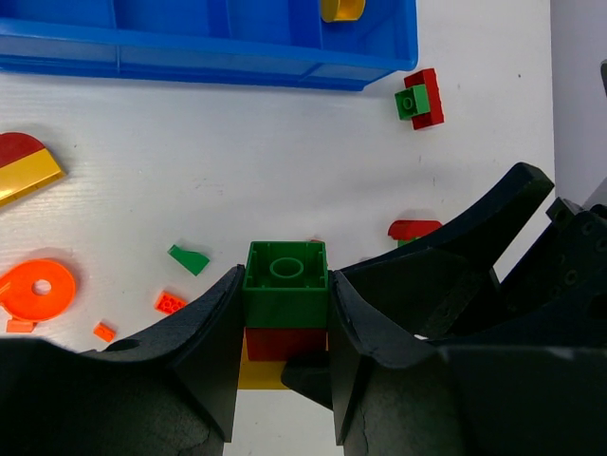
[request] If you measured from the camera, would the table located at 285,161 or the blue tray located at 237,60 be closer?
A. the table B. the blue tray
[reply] B. the blue tray
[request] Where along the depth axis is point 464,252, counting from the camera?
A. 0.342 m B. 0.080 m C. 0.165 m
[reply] C. 0.165 m
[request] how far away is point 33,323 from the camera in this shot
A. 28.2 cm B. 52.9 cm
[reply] A. 28.2 cm
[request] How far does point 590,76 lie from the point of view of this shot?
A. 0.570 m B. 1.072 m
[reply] A. 0.570 m
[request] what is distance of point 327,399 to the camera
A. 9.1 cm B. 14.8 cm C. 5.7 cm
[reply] B. 14.8 cm
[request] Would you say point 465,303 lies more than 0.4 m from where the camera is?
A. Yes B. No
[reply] B. No
